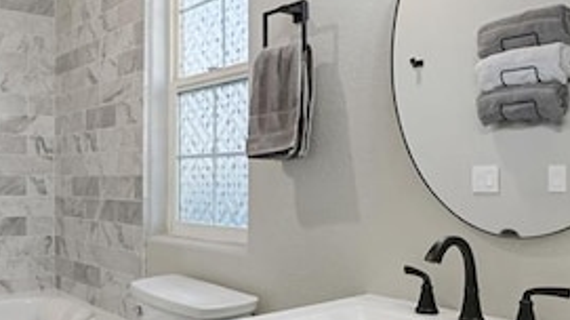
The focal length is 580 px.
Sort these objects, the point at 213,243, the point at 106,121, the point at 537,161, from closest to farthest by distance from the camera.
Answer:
the point at 537,161 → the point at 213,243 → the point at 106,121

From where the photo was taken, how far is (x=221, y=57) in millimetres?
2389

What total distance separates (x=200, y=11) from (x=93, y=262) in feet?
4.57

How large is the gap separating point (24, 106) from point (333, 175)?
2.20 metres

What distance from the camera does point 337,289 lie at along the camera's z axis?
5.72 ft

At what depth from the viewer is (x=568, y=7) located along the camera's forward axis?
134cm

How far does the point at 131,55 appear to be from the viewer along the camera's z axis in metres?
2.66

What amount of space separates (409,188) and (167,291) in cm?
90

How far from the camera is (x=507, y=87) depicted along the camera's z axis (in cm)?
141

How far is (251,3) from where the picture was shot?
2.09m

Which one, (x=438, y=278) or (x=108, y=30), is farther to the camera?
(x=108, y=30)

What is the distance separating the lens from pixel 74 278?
3066 mm

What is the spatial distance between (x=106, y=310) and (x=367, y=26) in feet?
6.25

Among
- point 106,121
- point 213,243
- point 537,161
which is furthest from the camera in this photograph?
point 106,121

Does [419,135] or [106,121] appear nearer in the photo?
[419,135]

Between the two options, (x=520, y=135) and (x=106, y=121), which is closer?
(x=520, y=135)

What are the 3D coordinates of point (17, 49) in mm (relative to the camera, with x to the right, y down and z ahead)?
(-1538, -628, 3187)

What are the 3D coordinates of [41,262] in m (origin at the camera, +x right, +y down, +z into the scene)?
(-1.44, 0.60, 3.21)

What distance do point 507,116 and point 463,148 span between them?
12 cm

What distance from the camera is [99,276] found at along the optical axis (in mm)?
2846

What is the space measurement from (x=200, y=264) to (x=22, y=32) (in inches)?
75.0

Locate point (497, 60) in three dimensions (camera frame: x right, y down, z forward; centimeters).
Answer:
(48, -23, 143)

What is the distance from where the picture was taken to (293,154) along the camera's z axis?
178 centimetres
